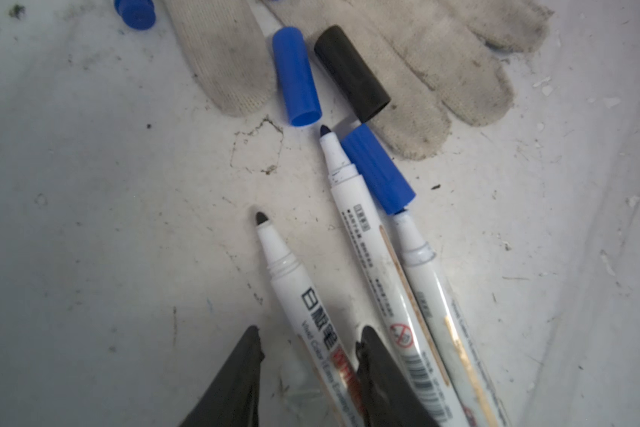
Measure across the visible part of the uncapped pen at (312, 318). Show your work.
Real span ≈ 1.3 cm
Edge pixels: (293, 328), (327, 311)
Apparent span = √((327 - 293)² + (328 - 311)²) = 38 px
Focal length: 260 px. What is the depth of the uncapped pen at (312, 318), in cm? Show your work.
Depth = focal length · real span / apparent span = 260 · 1.3 / 38 = 8.9 cm
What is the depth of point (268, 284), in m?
0.101
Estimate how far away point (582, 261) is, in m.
0.116
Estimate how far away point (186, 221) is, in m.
0.101
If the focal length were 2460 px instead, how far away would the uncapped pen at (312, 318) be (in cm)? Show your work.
Depth = focal length · real span / apparent span = 2460 · 1.3 / 38 = 84.2 cm
